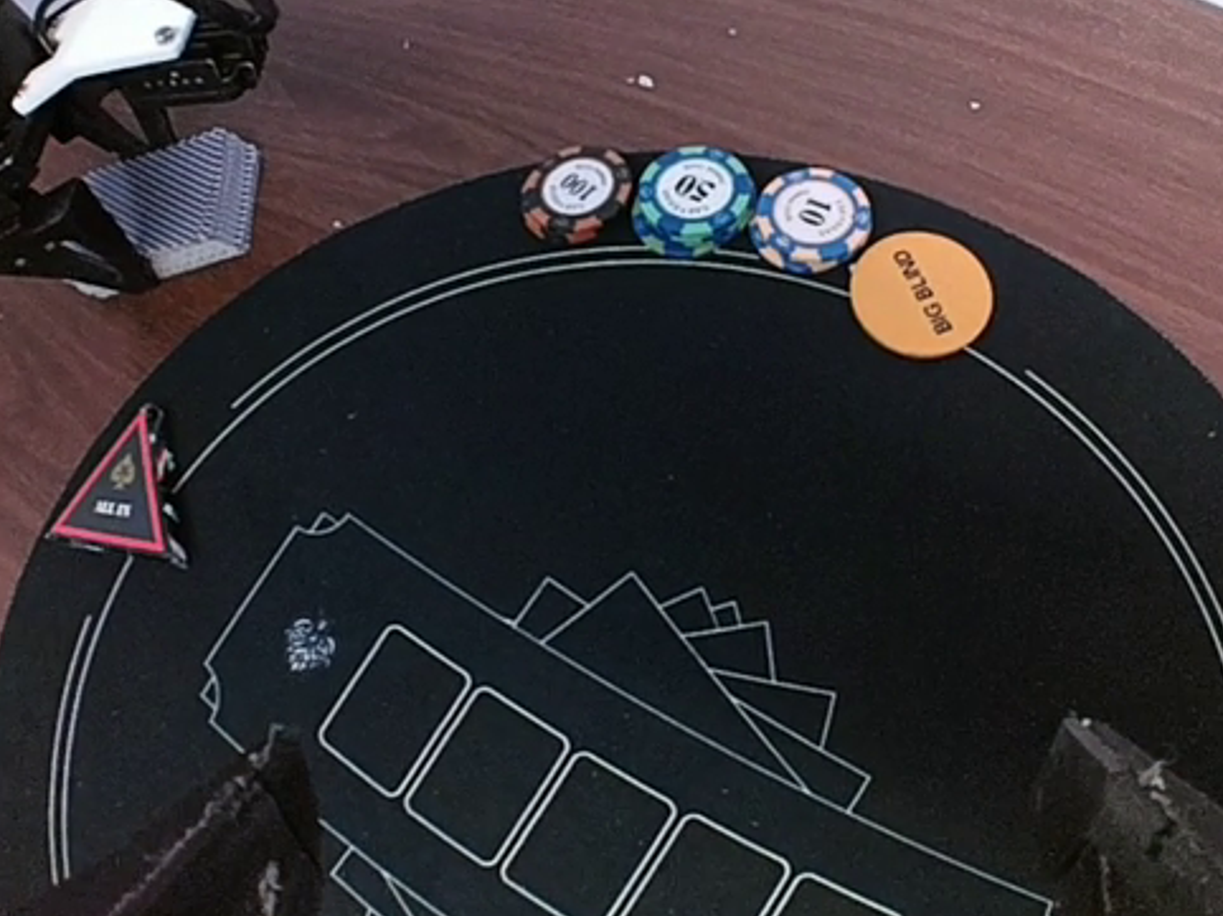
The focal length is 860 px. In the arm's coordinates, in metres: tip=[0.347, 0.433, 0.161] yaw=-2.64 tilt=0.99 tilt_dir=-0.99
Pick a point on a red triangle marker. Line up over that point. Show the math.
Red triangle marker: pixel (120, 511)
Where the gripper would land: (746, 808)
Gap right in the image ≈ -0.220 m
Gap up in the image ≈ 0.086 m
Image right, in the arm's axes = (cos(yaw), sin(yaw)) = (cos(-2.64), sin(-2.64)) = (-0.877, -0.481)
Image up, in the arm's axes = (-sin(yaw), cos(yaw)) = (0.481, -0.877)
Move = gap right × image right + gap up × image up = -0.220 × (-0.877, -0.481) + 0.086 × (0.481, -0.877) = (0.234, 0.030) m
New position = tip + move = (0.347, 0.433) + (0.234, 0.030) = (0.581, 0.463) m
Distance to move = √(0.234² + 0.030²) = 0.236 m
Lined up already (within 0.02 m)? 0.236 ≥ 0.02, so no
